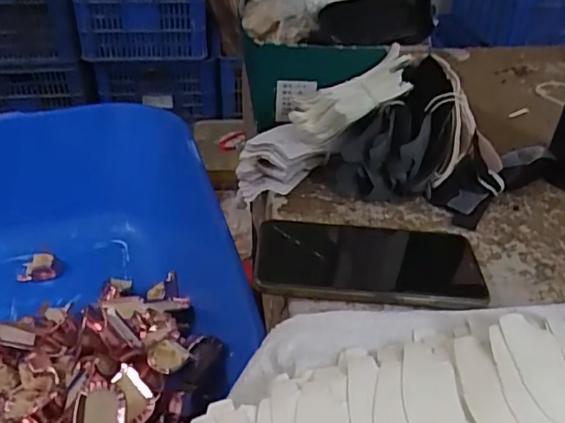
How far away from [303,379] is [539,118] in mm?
507

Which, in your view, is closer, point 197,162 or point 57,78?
point 197,162

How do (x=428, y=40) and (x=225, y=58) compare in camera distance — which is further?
(x=225, y=58)

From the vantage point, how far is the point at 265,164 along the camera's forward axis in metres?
0.499

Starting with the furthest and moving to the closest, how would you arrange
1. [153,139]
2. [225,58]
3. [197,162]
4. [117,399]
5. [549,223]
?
[225,58]
[153,139]
[197,162]
[549,223]
[117,399]

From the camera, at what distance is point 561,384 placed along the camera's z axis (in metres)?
0.299

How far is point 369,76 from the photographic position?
0.528 m

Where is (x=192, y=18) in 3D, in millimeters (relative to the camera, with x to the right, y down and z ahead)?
(-248, -537, 1550)

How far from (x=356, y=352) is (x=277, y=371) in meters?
0.050

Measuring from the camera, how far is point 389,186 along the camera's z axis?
49.2 cm

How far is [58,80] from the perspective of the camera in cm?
168.3

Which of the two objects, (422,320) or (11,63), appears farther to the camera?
(11,63)

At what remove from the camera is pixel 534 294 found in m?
0.409

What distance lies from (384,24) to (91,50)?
1.185 m

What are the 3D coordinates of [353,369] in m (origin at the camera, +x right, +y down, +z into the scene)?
(0.041, 0.091, 0.323)

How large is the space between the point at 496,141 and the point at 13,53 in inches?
57.74

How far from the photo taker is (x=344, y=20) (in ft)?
1.995

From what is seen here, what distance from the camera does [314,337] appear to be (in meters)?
0.352

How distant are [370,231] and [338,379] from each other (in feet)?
0.509

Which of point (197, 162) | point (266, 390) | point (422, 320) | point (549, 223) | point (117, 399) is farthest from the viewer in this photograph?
point (197, 162)

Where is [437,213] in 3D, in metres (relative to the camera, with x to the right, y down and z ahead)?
(0.136, 0.002, 0.491)

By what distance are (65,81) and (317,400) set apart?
1600mm

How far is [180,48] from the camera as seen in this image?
1794 millimetres
